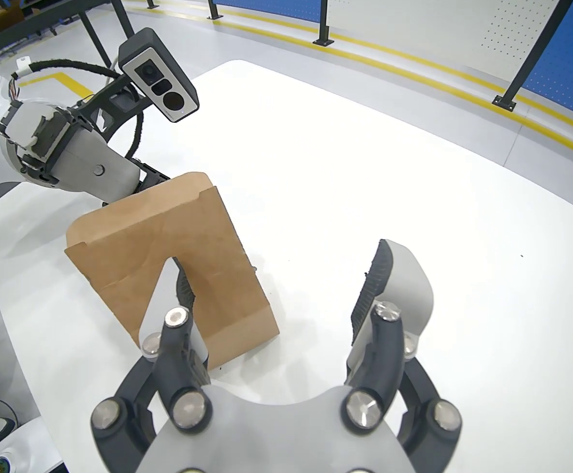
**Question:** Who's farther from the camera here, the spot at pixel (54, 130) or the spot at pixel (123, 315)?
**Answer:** spot at pixel (54, 130)

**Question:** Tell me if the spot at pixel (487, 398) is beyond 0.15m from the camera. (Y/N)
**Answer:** Y

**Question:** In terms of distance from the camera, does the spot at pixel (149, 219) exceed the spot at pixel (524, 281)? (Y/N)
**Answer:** N

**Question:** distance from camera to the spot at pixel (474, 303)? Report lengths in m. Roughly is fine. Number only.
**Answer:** 0.24

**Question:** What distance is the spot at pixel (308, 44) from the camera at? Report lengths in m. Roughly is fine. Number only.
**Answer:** 1.90

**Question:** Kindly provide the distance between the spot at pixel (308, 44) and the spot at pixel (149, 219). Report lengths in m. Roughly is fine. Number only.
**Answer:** 2.39

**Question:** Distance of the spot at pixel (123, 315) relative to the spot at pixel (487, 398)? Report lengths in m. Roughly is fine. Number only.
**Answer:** 0.30

